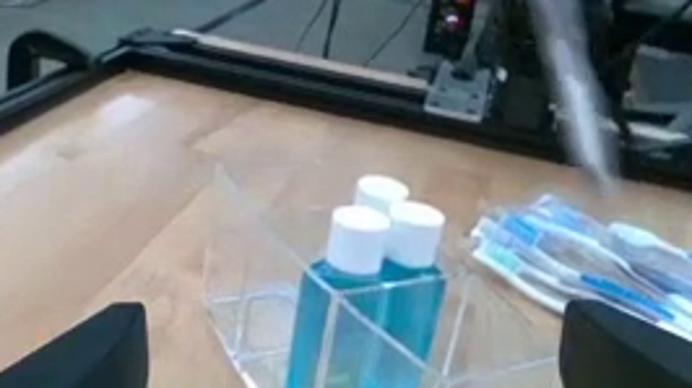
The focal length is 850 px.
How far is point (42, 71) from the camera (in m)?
0.713
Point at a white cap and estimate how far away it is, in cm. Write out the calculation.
Location: (355, 251)
Edge pixels: (351, 274), (362, 208)
Apparent span = √((362 - 351)² + (274 - 208)²) = 67 px
Actual span ≈ 2.6 cm
Distance from the camera = focal length · actual span / apparent span = 850 · 2.6 / 67 = 33.0 cm
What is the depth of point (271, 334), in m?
0.406
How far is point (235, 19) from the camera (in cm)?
353.9
